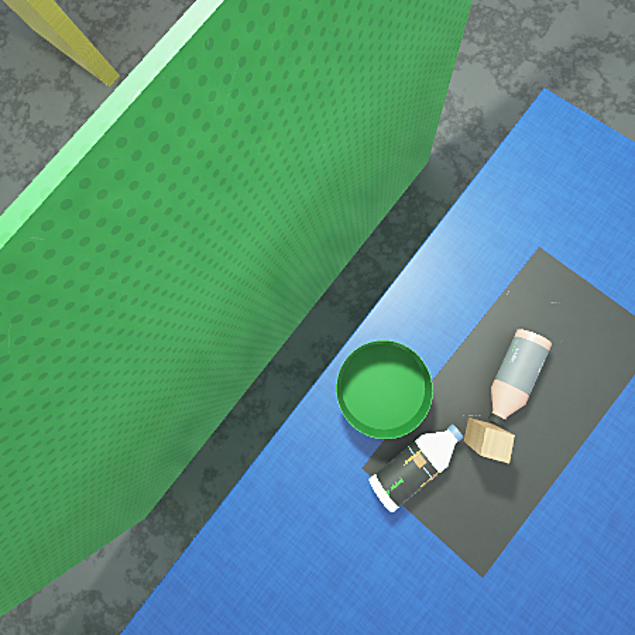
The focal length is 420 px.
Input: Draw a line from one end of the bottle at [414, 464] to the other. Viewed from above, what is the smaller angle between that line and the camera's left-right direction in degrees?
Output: 38 deg
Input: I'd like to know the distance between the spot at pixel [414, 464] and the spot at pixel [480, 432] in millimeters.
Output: 129 millimeters
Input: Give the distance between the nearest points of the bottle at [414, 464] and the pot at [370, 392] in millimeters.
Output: 27 millimeters
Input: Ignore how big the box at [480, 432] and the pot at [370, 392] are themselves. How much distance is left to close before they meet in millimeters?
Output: 87 millimeters
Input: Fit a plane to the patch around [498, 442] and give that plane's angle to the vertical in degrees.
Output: 90 deg
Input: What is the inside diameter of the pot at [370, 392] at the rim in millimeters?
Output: 167 millimeters
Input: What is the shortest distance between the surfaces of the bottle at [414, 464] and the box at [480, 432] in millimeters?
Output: 9 millimeters
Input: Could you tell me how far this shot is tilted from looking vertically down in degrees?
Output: 10 deg
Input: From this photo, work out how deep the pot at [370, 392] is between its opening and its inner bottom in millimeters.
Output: 84 millimeters
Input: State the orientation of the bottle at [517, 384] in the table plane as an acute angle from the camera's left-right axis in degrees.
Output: 62 deg
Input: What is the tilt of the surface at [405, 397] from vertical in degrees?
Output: 90 deg
